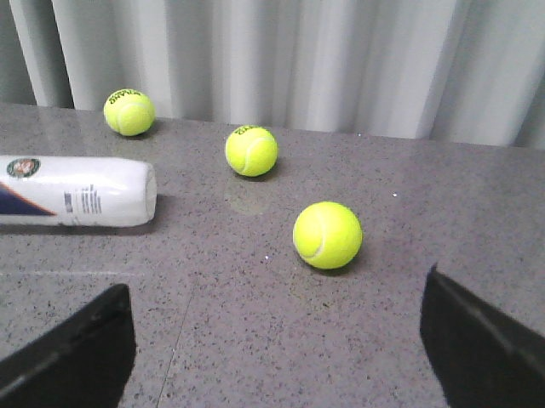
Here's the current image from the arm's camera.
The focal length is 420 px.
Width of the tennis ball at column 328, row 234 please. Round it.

0.06 m

